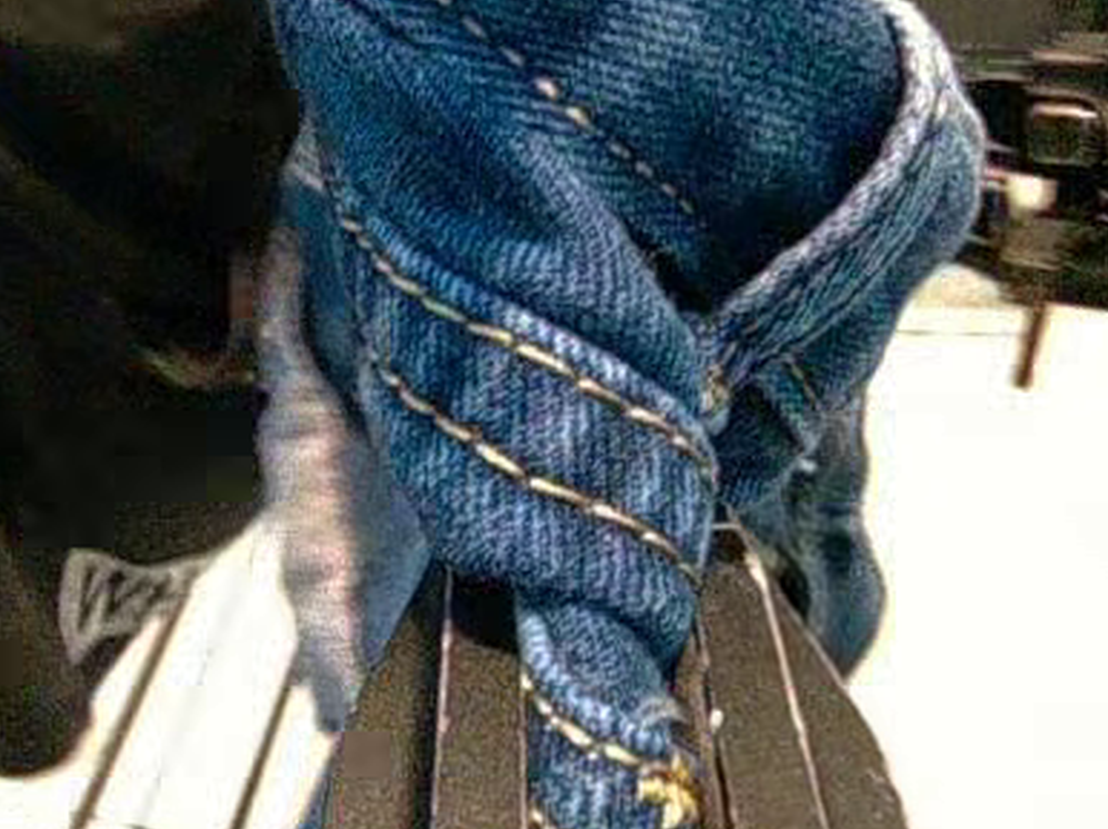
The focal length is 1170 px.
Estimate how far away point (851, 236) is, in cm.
8.7
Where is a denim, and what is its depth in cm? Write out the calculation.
Pixel: (650, 164)
Endpoints: (345, 299), (977, 162)
Apparent size = sqrt((977 - 345)^2 + (299 - 162)^2) = 647 px
True size: about 5.0 cm
Depth = focal length * true size / apparent size = 1170 * 5.0 / 647 = 9.0 cm
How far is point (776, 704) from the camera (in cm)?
7.4
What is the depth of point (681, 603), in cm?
7.6
